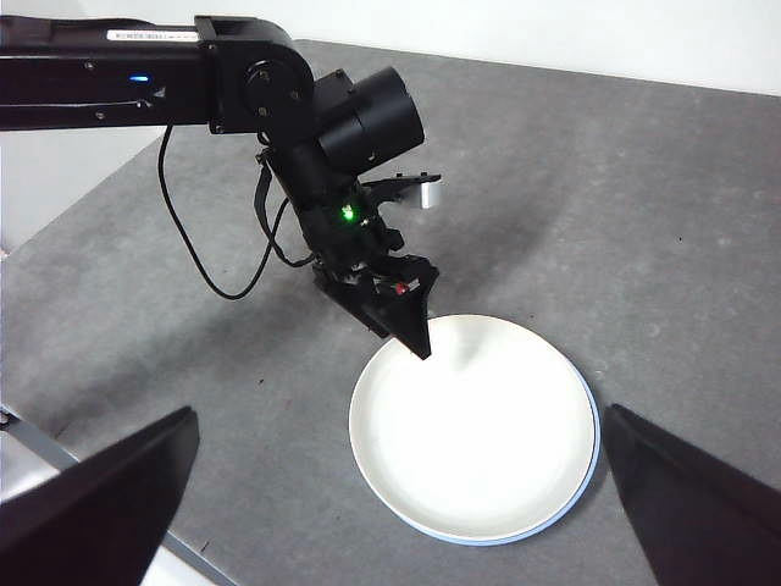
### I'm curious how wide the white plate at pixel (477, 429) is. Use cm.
21.5 centimetres.

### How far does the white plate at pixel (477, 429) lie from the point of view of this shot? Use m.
0.483 metres.

